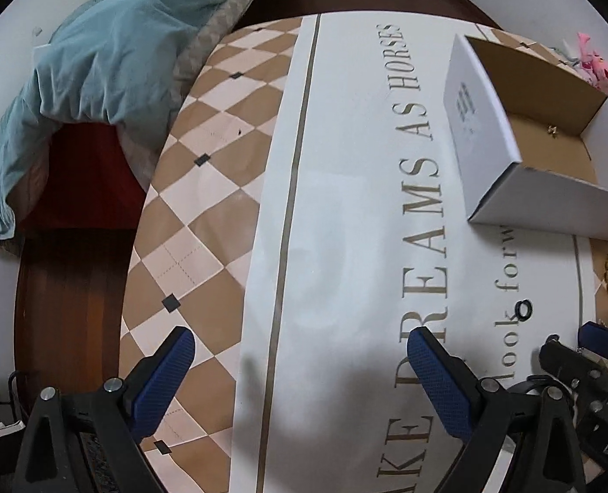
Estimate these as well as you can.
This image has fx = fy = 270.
| more distant of pixel <157, 116> / pixel <493, 356> | pixel <157, 116> |
| true distance pixel <277, 105> to pixel <165, 428> | 0.281 m |
| pixel <428, 392> depth estimate | 0.085 m |
| pixel <165, 428> depth value | 0.145 m |
| pixel <120, 299> vs pixel <277, 105> nearer camera | pixel <277, 105> |
| pixel <358, 360> z-depth | 0.140 m |
